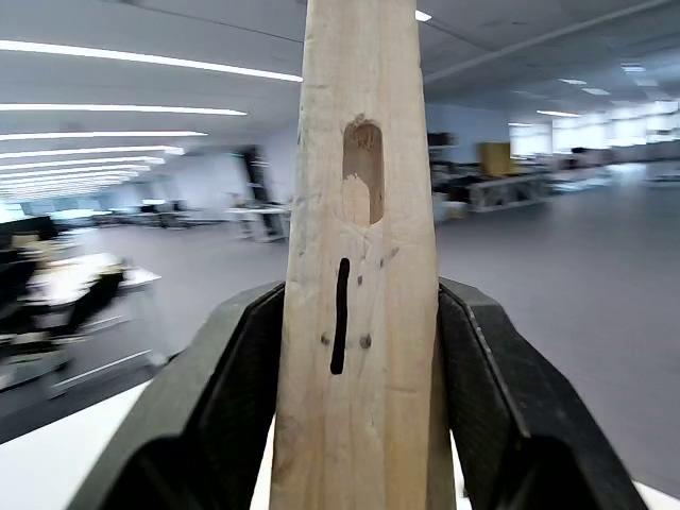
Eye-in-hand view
Could you estimate how far pixel (336,461) is from the camera (centimeters)? Answer in a sentence.
=> Its depth is about 7.1 centimeters.
How far from the camera would you say pixel (438,394) is (centimeters)? Tell me briefly.
=> Somewhere near 7.4 centimeters.
How far is pixel (446,285) from where the picture was taken (centimeters)? Answer in a sentence.
=> I'd estimate 8.1 centimeters.
Compute the depth of pixel (503,327) in camera coordinates. Use centimeters. Tell me briefly.
=> Maybe 6.5 centimeters.
I'd like the distance from the camera to pixel (372,97). Use centimeters. Answer in a sentence.
=> The depth is 9.3 centimeters.
Depth reading at pixel (393,474) (centimeters)? Tell me briefly.
=> 7.0 centimeters.
i need the depth for pixel (321,283)
Use centimeters. Answer in a sentence.
=> It's 7.9 centimeters away.
I need the actual distance from pixel (336,461) to pixel (372,97), not the on-screen one. Use centimeters. Answer in a sentence.
=> It's about 9.5 centimeters.
